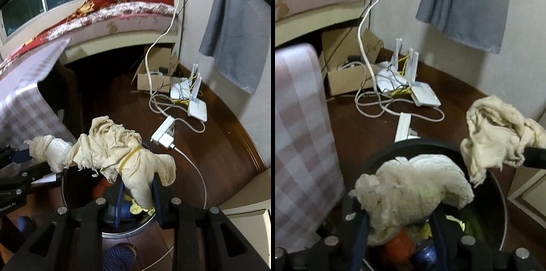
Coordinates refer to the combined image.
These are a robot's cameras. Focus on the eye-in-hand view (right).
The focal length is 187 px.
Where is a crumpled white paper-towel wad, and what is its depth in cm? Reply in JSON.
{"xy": [414, 189], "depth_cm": 10.1}
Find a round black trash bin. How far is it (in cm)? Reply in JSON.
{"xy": [499, 195], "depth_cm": 25.7}
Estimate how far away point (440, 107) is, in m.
0.734
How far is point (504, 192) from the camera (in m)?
0.542
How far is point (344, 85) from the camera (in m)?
0.679
